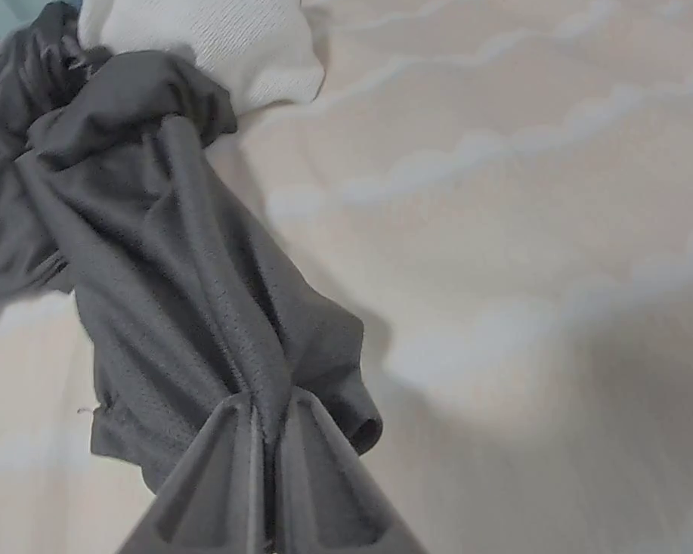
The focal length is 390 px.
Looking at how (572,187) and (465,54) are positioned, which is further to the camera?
(465,54)

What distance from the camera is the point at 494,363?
0.119 m

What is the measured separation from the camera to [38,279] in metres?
0.159

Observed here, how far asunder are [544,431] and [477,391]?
22 millimetres

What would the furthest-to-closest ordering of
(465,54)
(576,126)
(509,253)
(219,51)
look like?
(465,54) → (219,51) → (576,126) → (509,253)

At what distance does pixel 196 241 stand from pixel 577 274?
0.124 metres

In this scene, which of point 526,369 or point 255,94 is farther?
point 255,94

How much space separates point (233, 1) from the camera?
0.174 m

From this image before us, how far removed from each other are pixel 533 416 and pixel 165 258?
0.124m

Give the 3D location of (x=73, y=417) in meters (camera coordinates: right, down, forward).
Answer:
(-0.104, 0.062, 0.132)

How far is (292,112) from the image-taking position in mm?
209

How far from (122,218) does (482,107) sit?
0.170 m

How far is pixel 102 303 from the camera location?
0.122 meters

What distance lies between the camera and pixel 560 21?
0.203 meters

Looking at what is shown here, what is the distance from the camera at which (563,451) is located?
10.2cm

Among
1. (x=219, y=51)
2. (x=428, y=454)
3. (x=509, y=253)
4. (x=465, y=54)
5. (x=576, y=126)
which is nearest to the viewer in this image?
(x=428, y=454)

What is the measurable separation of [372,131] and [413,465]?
14.3 cm

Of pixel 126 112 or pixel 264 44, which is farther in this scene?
pixel 264 44

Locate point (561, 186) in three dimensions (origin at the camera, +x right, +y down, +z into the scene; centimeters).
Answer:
(8.5, -3.2, 14.6)

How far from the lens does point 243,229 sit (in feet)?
0.409

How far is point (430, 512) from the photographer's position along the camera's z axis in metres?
0.101

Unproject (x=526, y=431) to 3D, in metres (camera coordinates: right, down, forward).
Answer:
(0.050, 0.043, 0.107)

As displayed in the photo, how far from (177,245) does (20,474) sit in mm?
119
